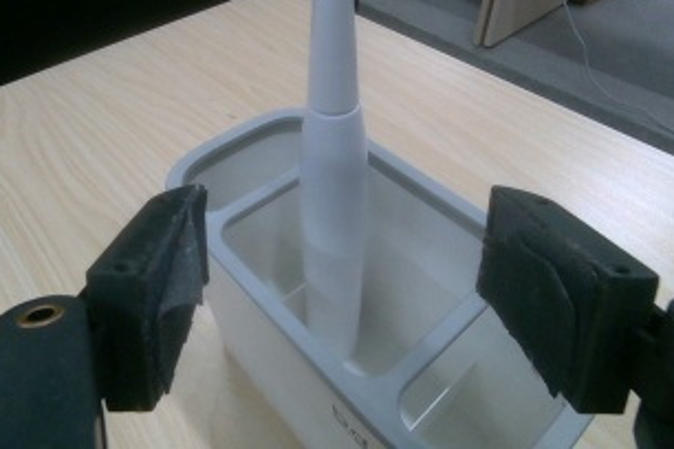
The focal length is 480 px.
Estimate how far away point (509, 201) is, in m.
0.090
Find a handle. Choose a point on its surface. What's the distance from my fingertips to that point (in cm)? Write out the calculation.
Where the fingertips would meet: pixel (338, 212), depth ≈ 11.2 cm
Handle: pixel (333, 163), depth ≈ 14.8 cm
Ahead = object depth - fingertip depth = 14.8 - 11.2 = 3.6 cm
Right of the fingertips ≈ 0.1 cm
Down from the fingertips ≈ -1.3 cm
Distance = √(ahead² + right² + down²) = √(3.6² + 0.1² + (-1.3)²) = 3.8 cm
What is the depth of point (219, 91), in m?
0.408
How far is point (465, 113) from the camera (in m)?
0.380
